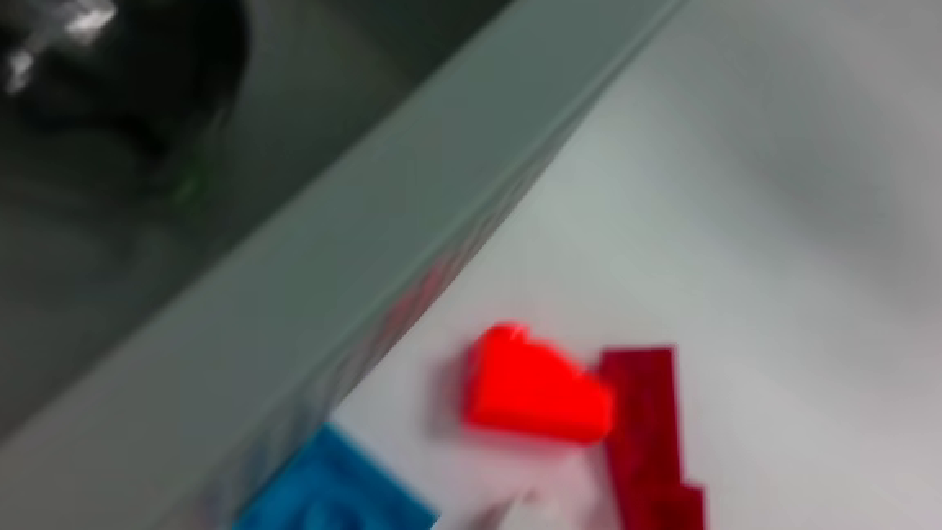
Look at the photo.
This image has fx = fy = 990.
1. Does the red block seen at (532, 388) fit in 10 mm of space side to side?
no
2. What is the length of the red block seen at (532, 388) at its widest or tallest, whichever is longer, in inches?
approx. 1.4 in
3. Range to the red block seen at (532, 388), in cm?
approx. 22.2 cm
